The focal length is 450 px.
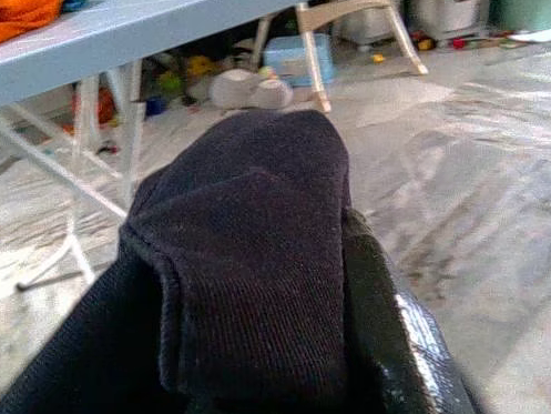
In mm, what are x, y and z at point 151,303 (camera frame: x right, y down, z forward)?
(-18, 14, 63)

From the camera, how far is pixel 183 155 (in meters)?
0.10

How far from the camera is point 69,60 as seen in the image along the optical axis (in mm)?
472

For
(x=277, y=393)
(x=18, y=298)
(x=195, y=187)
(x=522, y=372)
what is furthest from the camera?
(x=18, y=298)

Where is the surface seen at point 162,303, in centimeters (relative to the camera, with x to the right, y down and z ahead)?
(-1.6, 1.3, 6.3)

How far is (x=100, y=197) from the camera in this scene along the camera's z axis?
2.655 feet

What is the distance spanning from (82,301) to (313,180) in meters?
0.04

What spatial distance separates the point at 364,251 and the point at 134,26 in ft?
1.66

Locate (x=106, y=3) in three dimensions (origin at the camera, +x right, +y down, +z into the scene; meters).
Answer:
(-0.227, -0.274, 0.595)

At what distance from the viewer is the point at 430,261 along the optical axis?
1.12m

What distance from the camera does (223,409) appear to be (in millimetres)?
57

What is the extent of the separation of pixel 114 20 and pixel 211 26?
11.4 cm

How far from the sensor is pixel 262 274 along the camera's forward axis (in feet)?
0.20

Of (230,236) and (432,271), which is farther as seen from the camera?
(432,271)

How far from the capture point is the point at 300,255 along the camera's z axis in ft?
0.22

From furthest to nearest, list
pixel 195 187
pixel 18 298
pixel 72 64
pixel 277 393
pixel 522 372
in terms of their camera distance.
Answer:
1. pixel 18 298
2. pixel 522 372
3. pixel 72 64
4. pixel 195 187
5. pixel 277 393

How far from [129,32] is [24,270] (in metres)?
1.06

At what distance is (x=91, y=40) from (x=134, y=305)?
1.613 feet

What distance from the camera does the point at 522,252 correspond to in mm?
1105

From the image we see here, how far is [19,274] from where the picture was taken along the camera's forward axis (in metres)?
1.29

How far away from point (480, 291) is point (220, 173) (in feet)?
3.53

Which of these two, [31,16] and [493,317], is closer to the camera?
[31,16]
